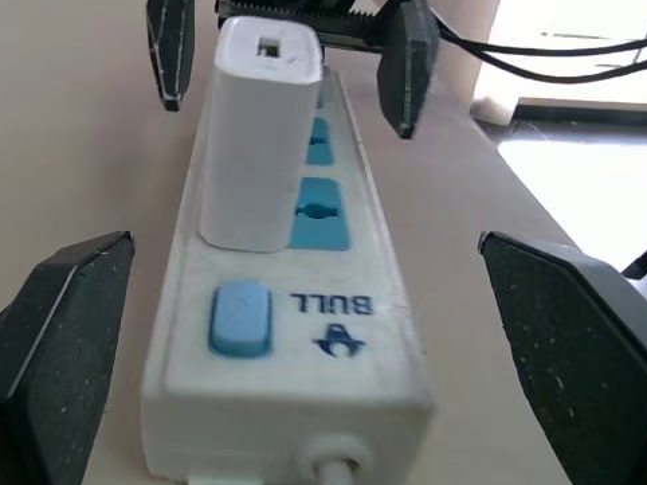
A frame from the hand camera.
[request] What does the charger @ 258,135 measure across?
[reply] 2.2 centimetres.
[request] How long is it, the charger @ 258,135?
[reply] 5.7 centimetres.
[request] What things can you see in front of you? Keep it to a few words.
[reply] Power strip, white charger, black gripper fingers, cables
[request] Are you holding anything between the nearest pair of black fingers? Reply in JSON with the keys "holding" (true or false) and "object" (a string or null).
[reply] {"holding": false, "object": null}
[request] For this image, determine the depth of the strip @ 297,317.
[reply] 11.5 centimetres.
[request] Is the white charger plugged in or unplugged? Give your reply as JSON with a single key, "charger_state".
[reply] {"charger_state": "plugged in"}
